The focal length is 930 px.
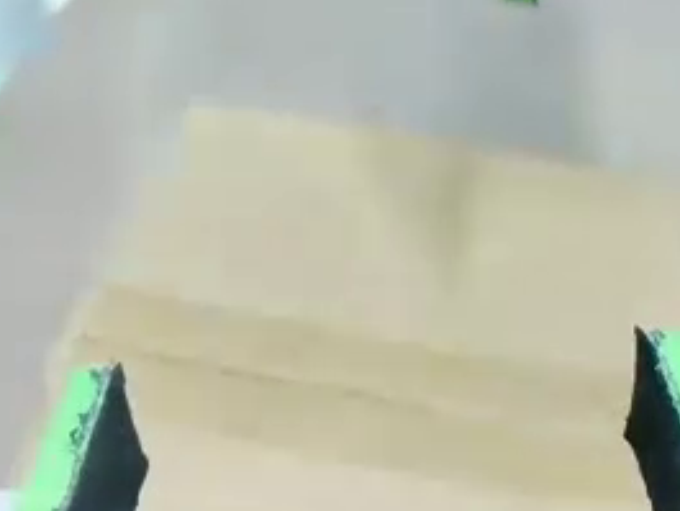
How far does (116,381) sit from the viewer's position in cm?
13.4

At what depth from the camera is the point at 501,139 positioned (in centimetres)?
51.8

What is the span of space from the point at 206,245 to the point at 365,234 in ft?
0.181

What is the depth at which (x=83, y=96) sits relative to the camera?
0.514 meters

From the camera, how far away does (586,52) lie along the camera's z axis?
22.74 inches

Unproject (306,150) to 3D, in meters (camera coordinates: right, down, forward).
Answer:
(-0.013, -0.039, 0.349)

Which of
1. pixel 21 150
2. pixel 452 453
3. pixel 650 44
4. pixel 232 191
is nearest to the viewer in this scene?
pixel 452 453

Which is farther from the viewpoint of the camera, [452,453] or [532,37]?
[532,37]

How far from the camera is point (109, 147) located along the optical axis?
19.27 inches

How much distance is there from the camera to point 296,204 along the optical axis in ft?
1.087

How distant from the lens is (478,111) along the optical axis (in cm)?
53.2

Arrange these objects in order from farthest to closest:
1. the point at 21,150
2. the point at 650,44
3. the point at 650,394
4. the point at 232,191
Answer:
1. the point at 650,44
2. the point at 21,150
3. the point at 232,191
4. the point at 650,394

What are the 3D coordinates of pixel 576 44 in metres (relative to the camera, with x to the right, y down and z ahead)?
(0.154, -0.135, 0.583)

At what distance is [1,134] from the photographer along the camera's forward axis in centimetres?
48.9

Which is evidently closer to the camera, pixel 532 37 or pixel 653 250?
pixel 653 250

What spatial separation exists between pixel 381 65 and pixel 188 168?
242 millimetres

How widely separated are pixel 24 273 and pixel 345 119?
0.196 m

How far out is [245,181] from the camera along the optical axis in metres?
0.335

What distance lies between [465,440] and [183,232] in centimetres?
11.8

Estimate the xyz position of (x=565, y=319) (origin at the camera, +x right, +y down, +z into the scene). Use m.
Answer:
(0.075, 0.022, 0.305)

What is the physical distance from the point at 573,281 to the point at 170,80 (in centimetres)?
29.9

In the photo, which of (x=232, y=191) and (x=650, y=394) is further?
(x=232, y=191)

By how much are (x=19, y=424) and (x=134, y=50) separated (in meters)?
0.259
